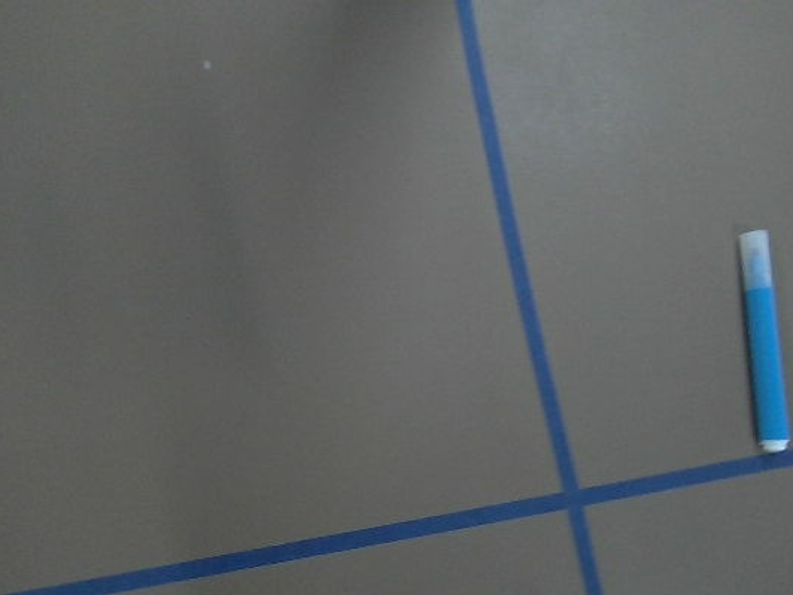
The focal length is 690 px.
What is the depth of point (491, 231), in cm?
41.8
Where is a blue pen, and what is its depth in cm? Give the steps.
Location: (754, 242)
Edges: (753, 232), (775, 451)
Apparent span = √((775 − 753)² + (451 − 232)²) = 220 px
Real span ≈ 13.5 cm
Depth = focal length × real span / apparent span = 690 × 13.5 / 220 = 42.3 cm
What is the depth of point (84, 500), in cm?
38.6
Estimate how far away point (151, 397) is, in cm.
39.4
